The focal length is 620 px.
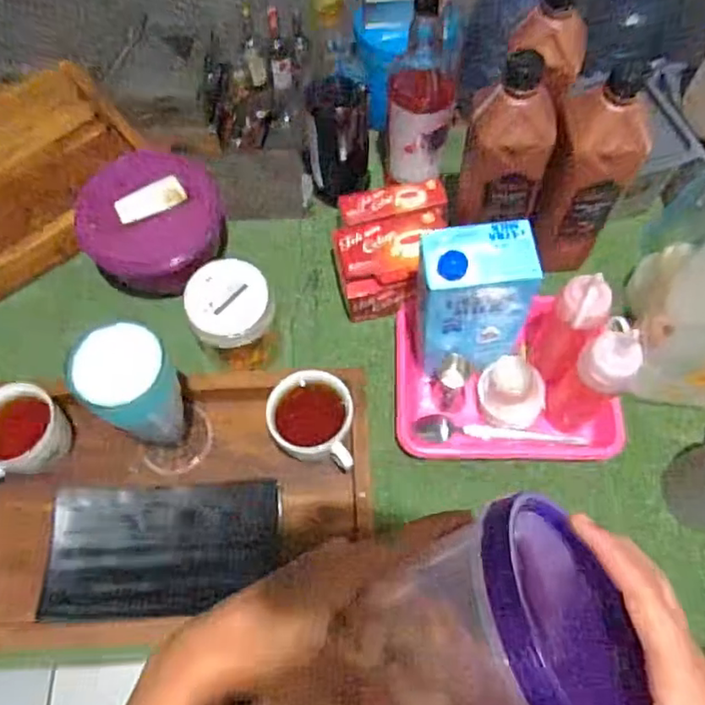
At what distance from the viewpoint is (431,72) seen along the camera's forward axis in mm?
630

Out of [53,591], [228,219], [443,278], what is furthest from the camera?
[228,219]

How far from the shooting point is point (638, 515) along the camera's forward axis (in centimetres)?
60.6

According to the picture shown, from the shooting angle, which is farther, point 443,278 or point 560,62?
point 560,62

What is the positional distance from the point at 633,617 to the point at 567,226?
1.456 ft

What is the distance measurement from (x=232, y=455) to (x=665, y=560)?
43.8cm

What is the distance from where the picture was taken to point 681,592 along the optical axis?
58.7cm

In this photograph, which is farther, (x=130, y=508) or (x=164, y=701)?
(x=130, y=508)

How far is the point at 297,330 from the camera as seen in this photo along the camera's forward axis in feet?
2.364

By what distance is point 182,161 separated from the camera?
0.657 metres

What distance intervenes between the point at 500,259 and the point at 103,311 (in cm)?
51.6

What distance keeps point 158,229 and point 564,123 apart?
424 mm

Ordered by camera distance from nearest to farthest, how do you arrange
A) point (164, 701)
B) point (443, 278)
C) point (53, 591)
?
point (164, 701)
point (443, 278)
point (53, 591)

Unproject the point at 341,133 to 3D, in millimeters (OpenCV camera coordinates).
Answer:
(-12, -245, 690)

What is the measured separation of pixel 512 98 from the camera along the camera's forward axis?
0.548 m

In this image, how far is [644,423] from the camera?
0.624 metres

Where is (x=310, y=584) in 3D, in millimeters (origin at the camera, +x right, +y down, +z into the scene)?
(-23, 127, 337)

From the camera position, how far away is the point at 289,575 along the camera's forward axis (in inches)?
13.51

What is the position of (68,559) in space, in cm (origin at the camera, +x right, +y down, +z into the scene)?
(-26.5, 19.3, 57.6)

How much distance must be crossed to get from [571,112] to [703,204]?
20.3 centimetres

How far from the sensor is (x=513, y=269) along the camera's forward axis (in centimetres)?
50.1

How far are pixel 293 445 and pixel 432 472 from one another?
0.533 feet

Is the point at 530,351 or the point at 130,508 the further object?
the point at 530,351
